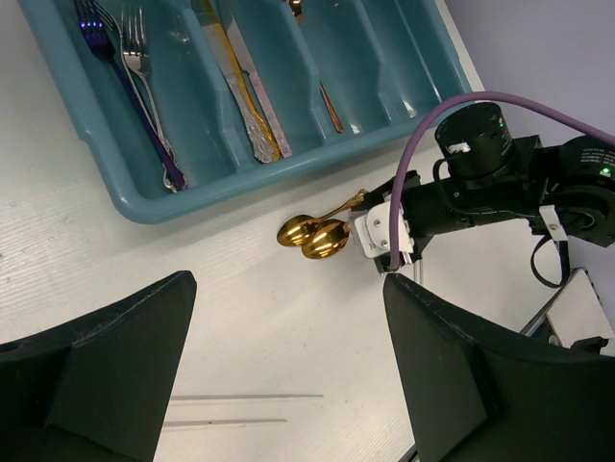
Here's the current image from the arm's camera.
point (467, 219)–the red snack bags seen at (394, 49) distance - not in this picture
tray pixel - (110, 182)
